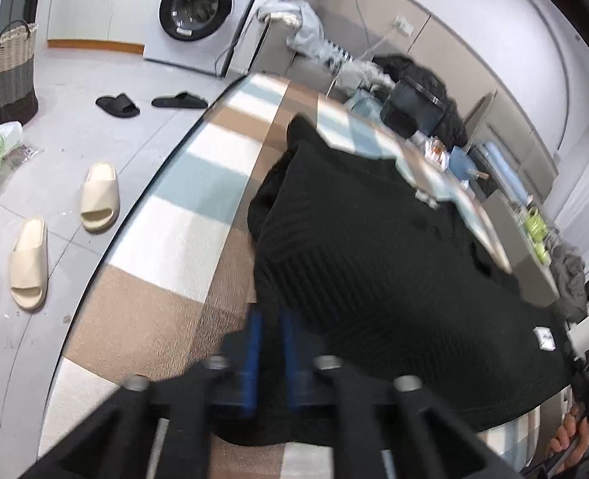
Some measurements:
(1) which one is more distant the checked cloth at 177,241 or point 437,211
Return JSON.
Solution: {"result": "point 437,211"}
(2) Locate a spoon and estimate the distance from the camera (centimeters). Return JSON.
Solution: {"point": null, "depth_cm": null}
